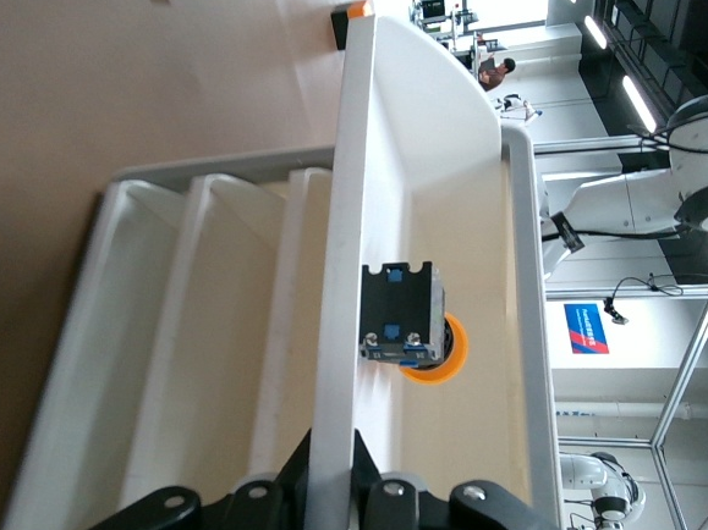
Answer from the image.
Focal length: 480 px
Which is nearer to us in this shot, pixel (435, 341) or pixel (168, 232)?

Pixel (435, 341)

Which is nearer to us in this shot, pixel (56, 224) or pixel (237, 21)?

Pixel (56, 224)

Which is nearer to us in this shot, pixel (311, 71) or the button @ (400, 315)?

The button @ (400, 315)

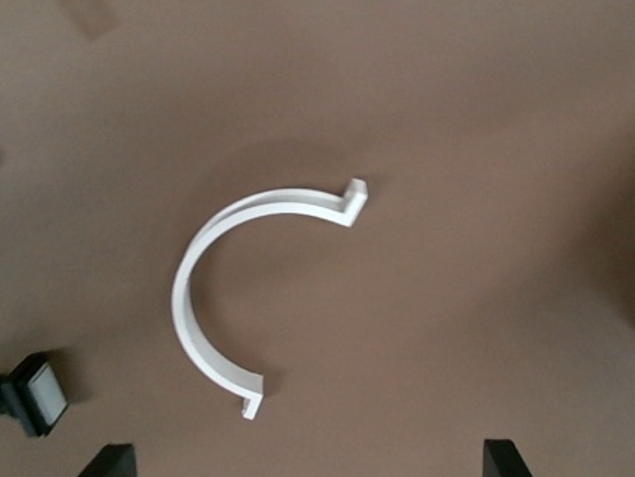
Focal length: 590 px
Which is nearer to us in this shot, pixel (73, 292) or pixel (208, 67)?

Pixel (208, 67)

